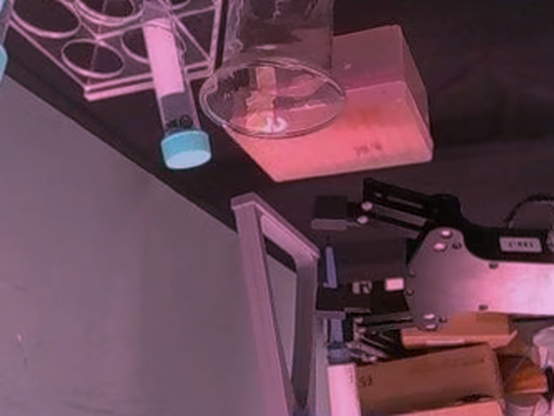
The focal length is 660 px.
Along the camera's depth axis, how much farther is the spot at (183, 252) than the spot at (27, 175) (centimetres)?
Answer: 32.9 centimeters
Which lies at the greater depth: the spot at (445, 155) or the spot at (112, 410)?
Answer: the spot at (112, 410)
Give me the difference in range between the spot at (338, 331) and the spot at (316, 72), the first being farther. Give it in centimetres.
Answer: 35.8 centimeters
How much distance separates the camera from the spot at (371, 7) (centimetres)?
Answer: 37.8 centimeters
